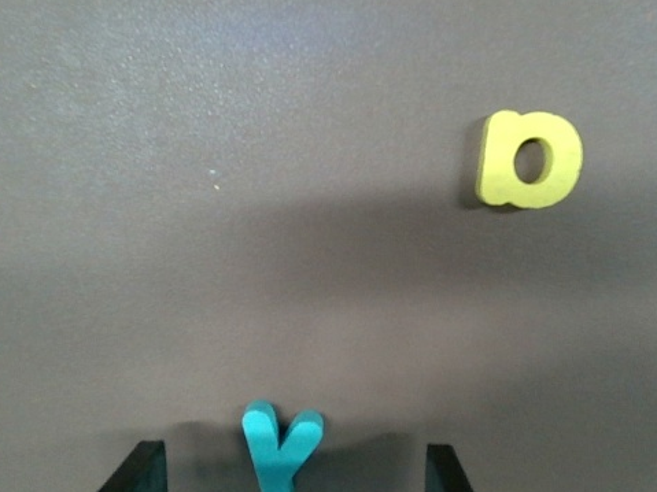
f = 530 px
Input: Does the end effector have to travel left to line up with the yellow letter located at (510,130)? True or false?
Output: false
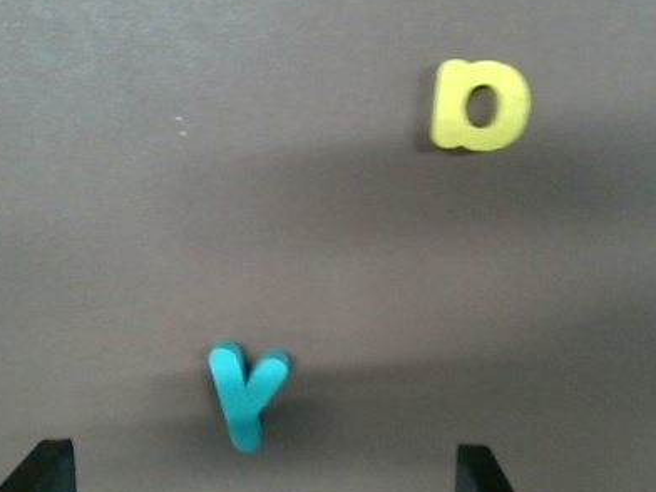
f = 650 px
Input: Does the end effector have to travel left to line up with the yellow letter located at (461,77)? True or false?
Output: false
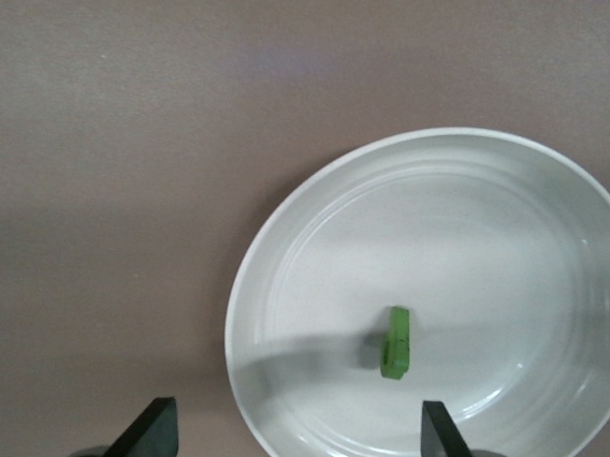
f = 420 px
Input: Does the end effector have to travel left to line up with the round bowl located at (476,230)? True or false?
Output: false
